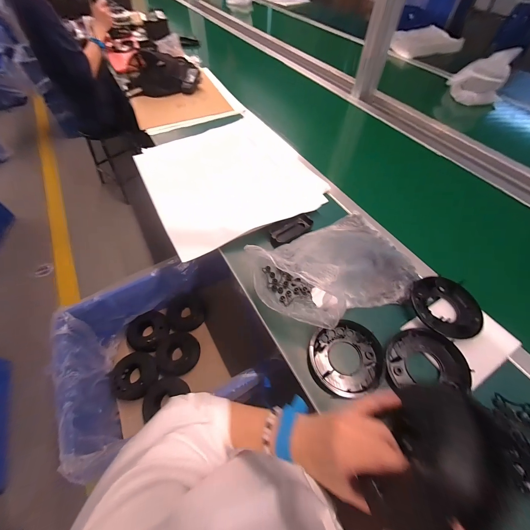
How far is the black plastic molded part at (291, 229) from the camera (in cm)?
60.3
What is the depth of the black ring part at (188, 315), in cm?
84.1
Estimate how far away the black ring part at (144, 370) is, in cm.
74.2
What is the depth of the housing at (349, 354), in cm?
44.1
